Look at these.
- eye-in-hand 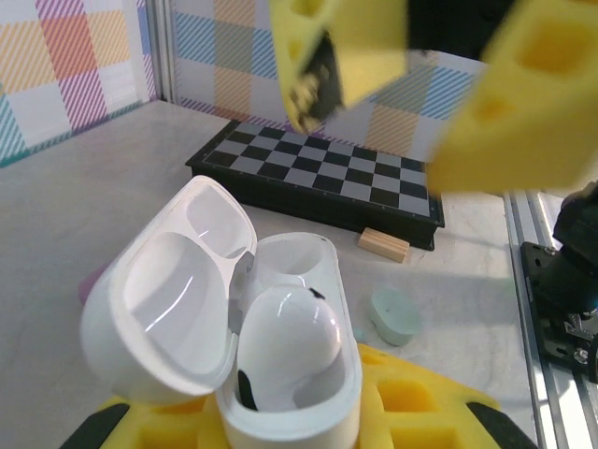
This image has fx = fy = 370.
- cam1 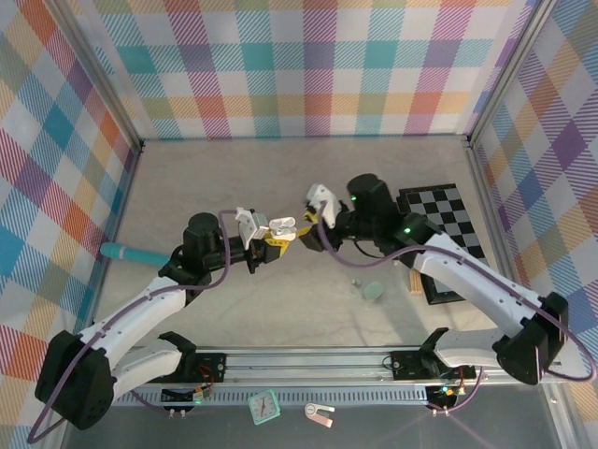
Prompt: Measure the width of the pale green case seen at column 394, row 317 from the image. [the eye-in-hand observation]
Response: 5.9 centimeters

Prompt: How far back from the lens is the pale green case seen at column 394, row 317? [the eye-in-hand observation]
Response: 35.9 centimeters

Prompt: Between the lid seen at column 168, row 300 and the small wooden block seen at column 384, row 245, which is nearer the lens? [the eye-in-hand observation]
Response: the lid

